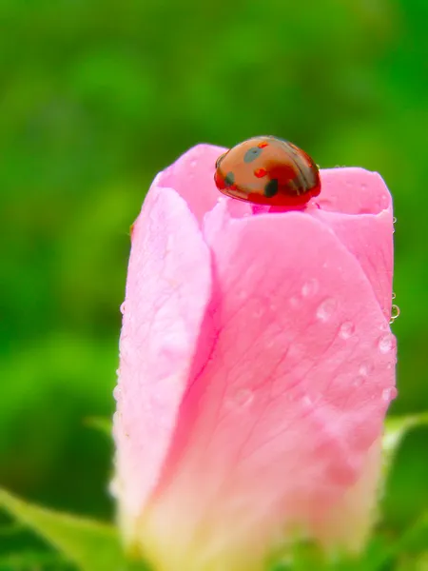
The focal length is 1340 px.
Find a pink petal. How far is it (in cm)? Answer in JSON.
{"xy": [274, 392], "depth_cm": 8.5}
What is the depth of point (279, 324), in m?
0.083
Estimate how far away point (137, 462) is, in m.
0.089
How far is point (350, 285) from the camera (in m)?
0.083
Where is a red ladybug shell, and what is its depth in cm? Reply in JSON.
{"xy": [267, 172], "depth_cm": 8.7}
